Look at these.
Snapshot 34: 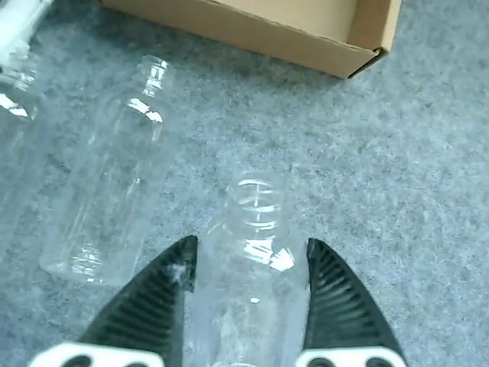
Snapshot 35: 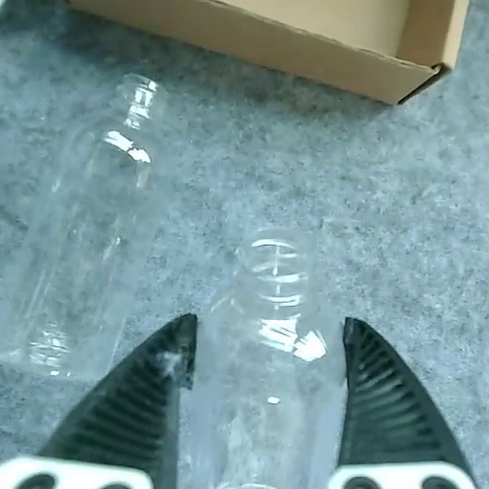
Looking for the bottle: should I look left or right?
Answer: left
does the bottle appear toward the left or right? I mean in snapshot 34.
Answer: left
